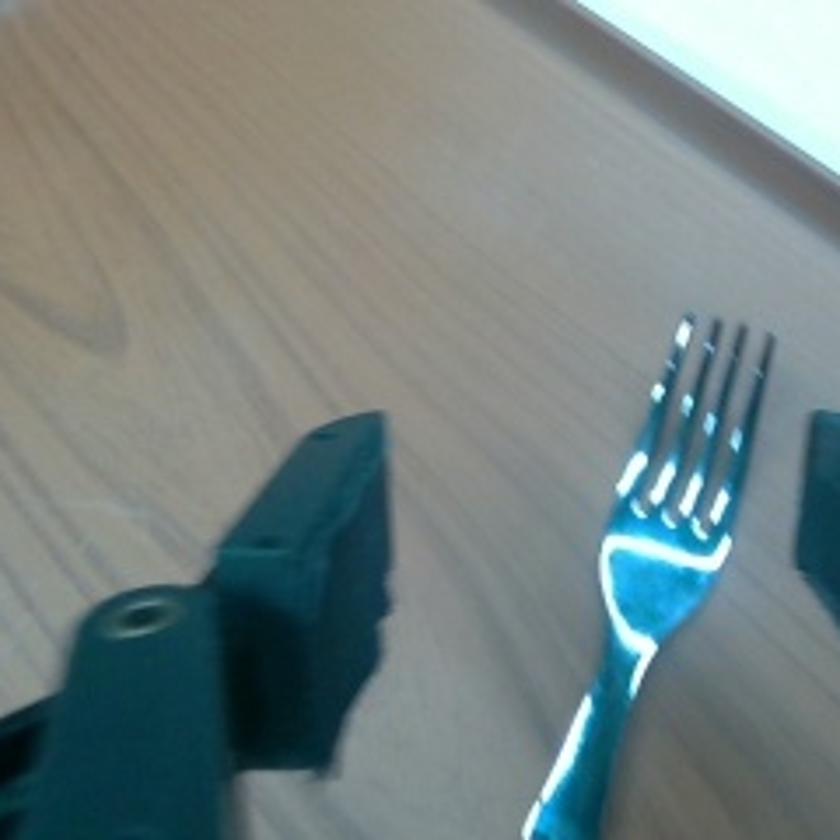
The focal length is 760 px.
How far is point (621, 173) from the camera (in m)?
0.194
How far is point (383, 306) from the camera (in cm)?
19.0
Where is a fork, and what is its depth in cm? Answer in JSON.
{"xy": [670, 537], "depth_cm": 15.8}
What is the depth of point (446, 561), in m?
0.164
